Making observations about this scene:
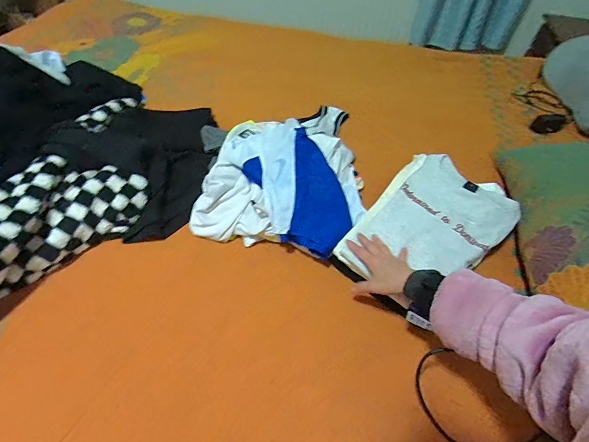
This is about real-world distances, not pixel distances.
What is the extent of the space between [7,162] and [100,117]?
8.27 inches

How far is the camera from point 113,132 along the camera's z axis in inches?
28.80

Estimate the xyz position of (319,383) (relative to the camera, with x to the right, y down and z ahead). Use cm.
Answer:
(3.7, 26.4, 56.8)

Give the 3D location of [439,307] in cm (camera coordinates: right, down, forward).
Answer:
(19.0, 11.4, 47.2)

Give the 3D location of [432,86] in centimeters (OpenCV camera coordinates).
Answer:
(51.5, -50.7, 129.6)

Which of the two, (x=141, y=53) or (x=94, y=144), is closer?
(x=94, y=144)

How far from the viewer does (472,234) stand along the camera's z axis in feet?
2.264

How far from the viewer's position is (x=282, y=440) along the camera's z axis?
513 mm

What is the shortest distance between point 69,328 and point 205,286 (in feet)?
0.793

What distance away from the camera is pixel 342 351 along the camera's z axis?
603mm

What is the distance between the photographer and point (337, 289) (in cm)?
67.7

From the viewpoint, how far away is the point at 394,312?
0.653 metres

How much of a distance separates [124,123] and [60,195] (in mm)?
238

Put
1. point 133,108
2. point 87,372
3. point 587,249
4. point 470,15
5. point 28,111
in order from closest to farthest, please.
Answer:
point 87,372 < point 587,249 < point 28,111 < point 133,108 < point 470,15

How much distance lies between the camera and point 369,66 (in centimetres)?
133.3

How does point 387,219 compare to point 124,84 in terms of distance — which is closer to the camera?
point 387,219

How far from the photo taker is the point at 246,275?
0.676m

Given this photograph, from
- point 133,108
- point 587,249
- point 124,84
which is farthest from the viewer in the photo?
point 124,84

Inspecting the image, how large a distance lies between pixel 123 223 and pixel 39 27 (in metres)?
1.129

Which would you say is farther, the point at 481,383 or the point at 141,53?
the point at 141,53

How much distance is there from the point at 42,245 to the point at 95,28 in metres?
1.059

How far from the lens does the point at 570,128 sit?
0.998 meters

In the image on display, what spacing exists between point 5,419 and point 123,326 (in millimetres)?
194
